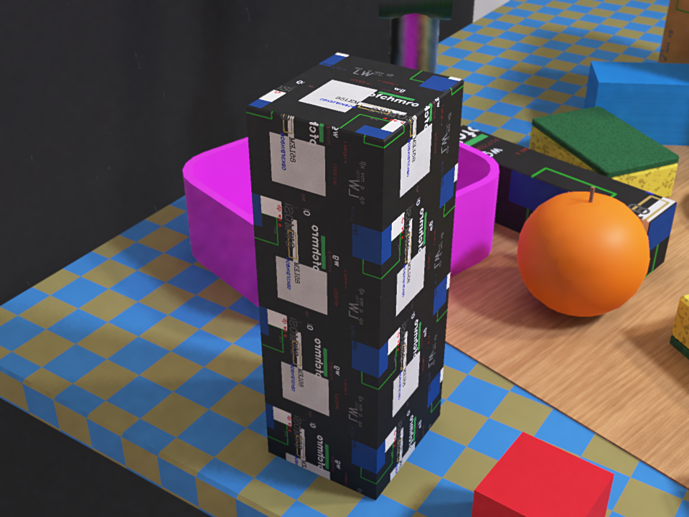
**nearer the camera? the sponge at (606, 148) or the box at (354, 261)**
The box

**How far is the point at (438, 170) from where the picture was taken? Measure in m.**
~0.412 m

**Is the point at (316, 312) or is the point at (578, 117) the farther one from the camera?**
The point at (578, 117)

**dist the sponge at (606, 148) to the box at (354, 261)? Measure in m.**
~0.389 m

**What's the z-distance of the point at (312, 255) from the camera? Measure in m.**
~0.406 m

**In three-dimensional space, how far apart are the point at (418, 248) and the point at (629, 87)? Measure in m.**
~0.437 m

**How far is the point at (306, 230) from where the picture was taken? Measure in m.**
~0.400 m

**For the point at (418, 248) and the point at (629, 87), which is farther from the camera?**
The point at (629, 87)

